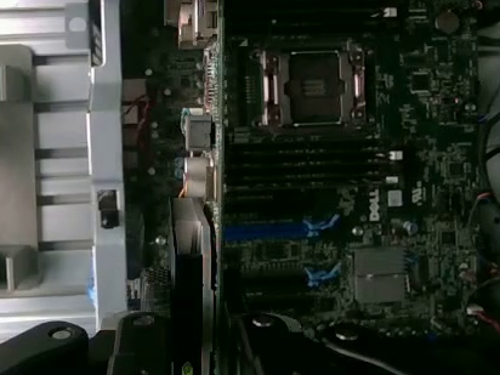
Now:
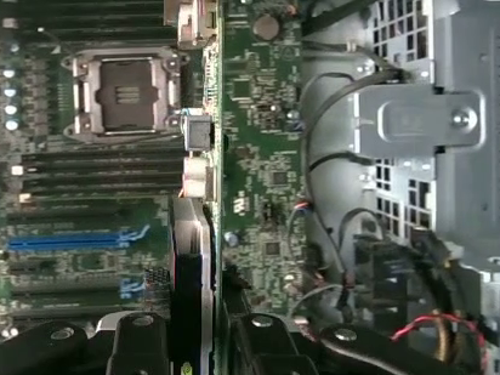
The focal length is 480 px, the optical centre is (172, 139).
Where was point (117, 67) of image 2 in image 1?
[305, 60]
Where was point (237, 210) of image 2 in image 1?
[415, 200]
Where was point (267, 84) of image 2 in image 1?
[445, 77]
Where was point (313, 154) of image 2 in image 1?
[488, 146]
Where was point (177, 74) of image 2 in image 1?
[362, 67]
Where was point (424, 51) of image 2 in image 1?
out of view
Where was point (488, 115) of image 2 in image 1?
out of view
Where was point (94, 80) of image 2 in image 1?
[283, 73]
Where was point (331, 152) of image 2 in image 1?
out of view
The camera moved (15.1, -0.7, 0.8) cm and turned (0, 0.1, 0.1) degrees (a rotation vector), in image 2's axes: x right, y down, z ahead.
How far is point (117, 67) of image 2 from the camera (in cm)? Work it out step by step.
In image 1: (305, 60)
Lens distortion: small
Without the rotation = (305, 60) rotated by (0, -0.1, -0.1) degrees = (304, 60)
Disparity in x = 304 - 117 = 187 px
Pixels from centre = 304 - 172 = 132 px
Depth = (focal length × move right - pixels from centre × move ahead) / disparity = (480 × 15.1 - 132 × 0.8) / 187 = (7248 - 105.6) / 187 = 7142.4 / 187 = 38.2 cm
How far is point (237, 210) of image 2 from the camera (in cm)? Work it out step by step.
In image 1: (415, 200)
Lens distortion: small
Without the rotation = (415, 200) rotated by (0, -0.1, -0.1) degrees = (414, 200)
Disparity in x = 414 - 237 = 177 px
Pixels from centre = 414 - 172 = 242 px
Depth = (focal length × move right - pixels from centre × move ahead) / disparity = (480 × 15.1 - 242 × 0.8) / 177 = (7248 - 193.6) / 177 = 7054.4 / 177 = 39.9 cm
